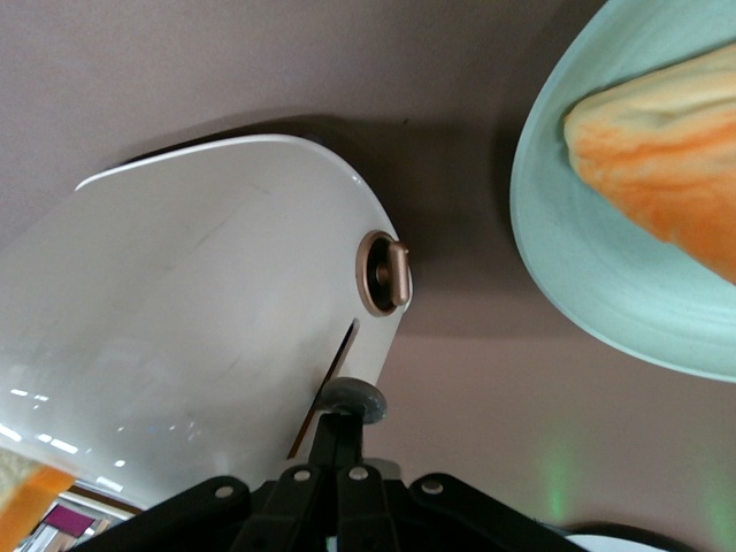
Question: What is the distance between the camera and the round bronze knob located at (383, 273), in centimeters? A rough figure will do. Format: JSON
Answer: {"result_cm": 20}

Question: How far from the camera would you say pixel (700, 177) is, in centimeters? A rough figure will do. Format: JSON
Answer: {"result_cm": 13}

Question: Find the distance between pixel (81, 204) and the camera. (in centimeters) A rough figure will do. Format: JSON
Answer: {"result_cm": 23}

